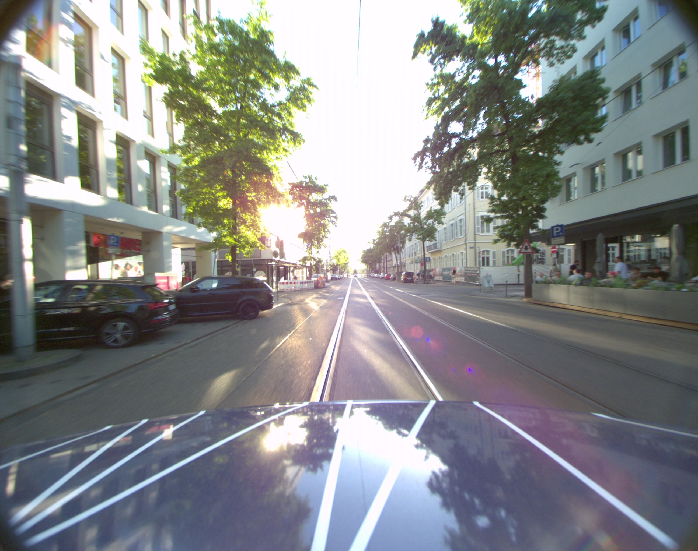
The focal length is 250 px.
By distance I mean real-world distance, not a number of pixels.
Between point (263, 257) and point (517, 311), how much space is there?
25.9 meters

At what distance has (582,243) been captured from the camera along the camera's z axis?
14.5 metres

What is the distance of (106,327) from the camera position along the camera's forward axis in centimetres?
590

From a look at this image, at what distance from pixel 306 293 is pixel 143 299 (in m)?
16.7

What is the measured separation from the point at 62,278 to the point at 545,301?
1768cm

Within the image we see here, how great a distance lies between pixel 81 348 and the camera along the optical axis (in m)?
6.34

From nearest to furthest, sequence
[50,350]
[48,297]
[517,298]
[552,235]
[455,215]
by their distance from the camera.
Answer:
[50,350] → [48,297] → [552,235] → [517,298] → [455,215]

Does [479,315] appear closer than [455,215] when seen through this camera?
Yes

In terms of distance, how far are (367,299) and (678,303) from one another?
12249 millimetres

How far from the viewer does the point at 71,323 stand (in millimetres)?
5604

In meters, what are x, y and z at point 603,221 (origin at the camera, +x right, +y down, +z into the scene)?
(11.22, -2.54, 10.86)

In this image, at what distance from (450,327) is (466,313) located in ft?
8.57

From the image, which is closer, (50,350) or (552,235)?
(50,350)

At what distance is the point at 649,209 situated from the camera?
912 cm

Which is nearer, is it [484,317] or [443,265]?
[484,317]

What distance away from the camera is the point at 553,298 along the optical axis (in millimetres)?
9960

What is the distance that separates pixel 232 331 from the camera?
27.2 feet

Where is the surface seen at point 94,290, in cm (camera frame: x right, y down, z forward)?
(-615, 30, 588)

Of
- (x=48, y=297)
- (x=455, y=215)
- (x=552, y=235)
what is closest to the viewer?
(x=48, y=297)

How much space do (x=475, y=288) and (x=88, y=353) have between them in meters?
25.0

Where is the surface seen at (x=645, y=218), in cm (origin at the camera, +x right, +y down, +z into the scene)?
(1173, -238, 975)

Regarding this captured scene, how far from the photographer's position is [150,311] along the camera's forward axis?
6.27 m

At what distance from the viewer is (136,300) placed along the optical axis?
611 centimetres
